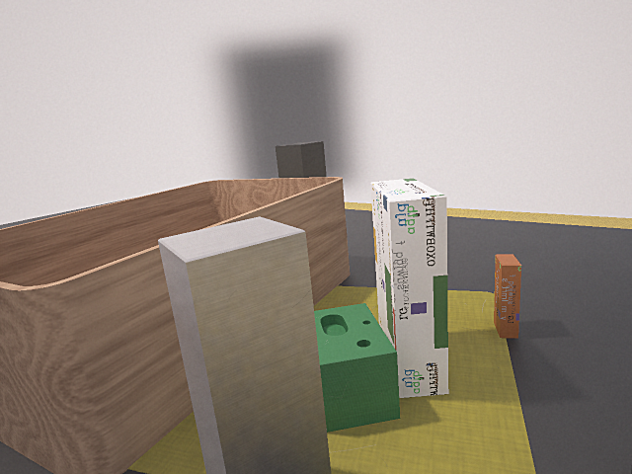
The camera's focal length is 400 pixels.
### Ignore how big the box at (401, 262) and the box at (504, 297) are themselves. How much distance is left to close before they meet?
About 6.6 cm.

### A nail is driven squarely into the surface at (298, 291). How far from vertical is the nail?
About 90°.

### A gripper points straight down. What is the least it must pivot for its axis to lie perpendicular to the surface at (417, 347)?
About 90°.

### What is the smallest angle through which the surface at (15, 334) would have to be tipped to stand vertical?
About 0°.

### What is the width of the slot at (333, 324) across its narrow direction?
About 1.8 cm.

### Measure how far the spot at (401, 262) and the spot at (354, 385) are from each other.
About 8.5 cm.

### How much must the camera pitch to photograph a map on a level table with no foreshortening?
About 74°.

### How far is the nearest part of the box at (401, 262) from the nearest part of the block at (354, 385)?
About 0.6 cm.

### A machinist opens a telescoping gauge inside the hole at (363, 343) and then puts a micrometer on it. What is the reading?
About 0.9 cm.

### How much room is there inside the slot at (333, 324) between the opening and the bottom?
About 0.9 cm.

